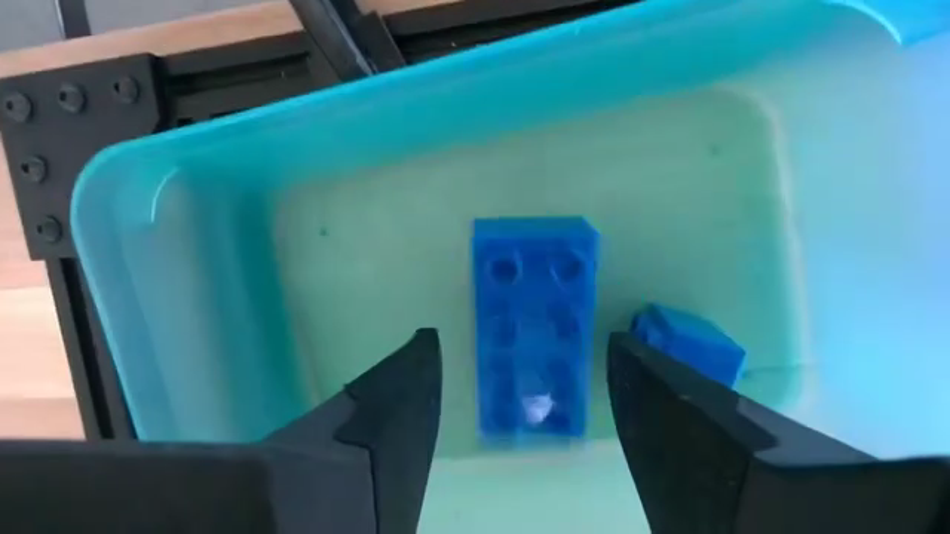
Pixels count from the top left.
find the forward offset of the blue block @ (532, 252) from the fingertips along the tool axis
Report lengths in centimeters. Close to 3.2 centimeters.
